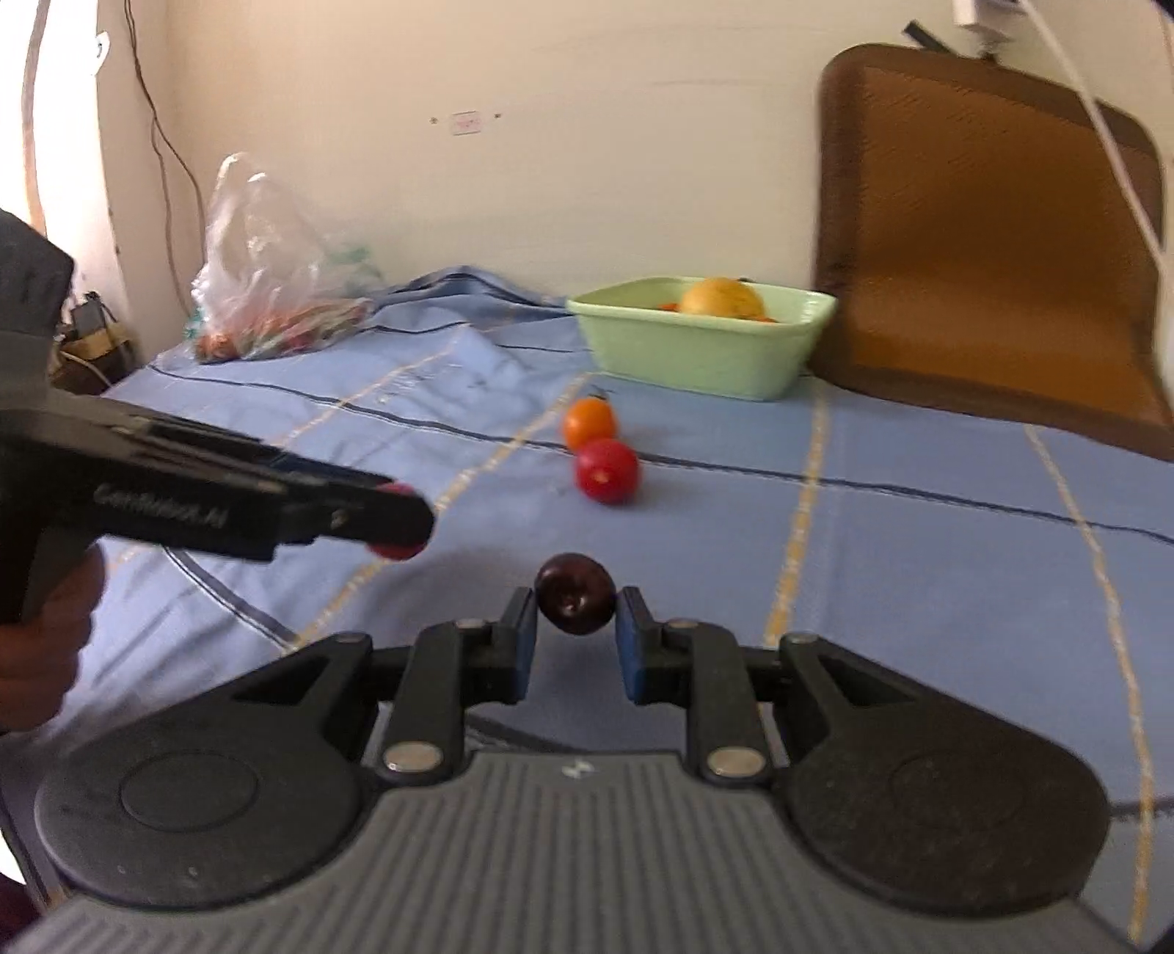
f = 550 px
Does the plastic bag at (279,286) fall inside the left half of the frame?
yes
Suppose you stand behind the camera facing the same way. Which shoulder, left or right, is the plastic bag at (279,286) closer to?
left
